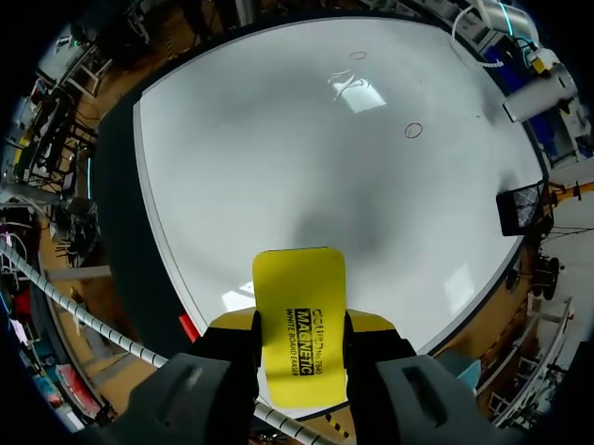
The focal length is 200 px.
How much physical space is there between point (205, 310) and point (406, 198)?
0.261 meters

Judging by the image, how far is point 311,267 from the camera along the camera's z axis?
0.319ft

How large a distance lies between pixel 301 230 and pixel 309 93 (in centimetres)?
17.4

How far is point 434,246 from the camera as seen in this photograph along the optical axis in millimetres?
196

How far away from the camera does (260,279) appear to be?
9.7 centimetres

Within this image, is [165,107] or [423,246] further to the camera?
[165,107]

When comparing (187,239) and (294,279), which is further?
(187,239)

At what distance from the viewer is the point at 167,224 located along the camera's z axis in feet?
0.657

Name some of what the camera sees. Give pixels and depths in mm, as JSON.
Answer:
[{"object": "yellow eraser", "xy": [299, 325], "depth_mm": 91}]

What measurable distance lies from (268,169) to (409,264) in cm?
18.9

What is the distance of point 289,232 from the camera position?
198 mm

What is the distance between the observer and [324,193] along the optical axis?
20.2 centimetres

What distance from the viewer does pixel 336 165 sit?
205 mm

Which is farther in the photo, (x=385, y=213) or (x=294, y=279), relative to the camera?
(x=385, y=213)

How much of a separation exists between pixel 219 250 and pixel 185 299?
76 millimetres

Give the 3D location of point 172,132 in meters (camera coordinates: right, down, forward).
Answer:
(-0.171, -0.124, 0.213)

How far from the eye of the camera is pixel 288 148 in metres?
0.208

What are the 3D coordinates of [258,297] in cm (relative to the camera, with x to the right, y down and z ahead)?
(-2.0, 3.8, 9.5)
